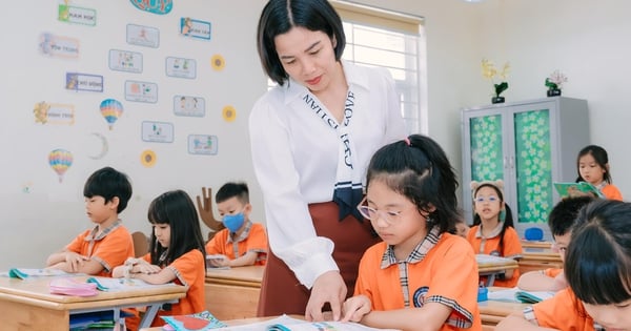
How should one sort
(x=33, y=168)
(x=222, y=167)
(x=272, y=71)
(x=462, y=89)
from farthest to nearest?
(x=462, y=89), (x=222, y=167), (x=33, y=168), (x=272, y=71)

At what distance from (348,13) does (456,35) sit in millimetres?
1411

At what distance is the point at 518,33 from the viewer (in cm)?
663

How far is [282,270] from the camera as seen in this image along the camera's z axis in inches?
57.7

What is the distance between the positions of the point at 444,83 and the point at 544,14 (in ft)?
3.69

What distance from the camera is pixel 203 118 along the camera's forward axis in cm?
490

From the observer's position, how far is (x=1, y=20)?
411 centimetres

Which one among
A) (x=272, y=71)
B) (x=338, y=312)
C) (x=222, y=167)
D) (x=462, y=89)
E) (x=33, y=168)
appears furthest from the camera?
(x=462, y=89)

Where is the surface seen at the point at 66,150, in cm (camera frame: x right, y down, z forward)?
(-158, -9, 430)

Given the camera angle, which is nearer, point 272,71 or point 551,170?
point 272,71

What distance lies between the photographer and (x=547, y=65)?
20.6ft

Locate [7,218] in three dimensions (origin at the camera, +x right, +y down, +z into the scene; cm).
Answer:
(-185, 32, 406)

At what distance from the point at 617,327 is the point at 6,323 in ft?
7.71

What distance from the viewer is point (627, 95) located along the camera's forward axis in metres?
5.63

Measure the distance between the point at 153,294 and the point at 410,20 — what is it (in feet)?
14.7

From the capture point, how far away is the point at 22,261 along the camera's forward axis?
4113 millimetres

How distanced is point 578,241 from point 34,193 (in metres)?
3.66

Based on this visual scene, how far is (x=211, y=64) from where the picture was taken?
4973 millimetres

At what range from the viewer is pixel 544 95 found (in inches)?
247

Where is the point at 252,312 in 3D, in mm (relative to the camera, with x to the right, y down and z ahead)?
(-278, 655, 3004)

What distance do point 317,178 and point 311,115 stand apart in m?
0.14
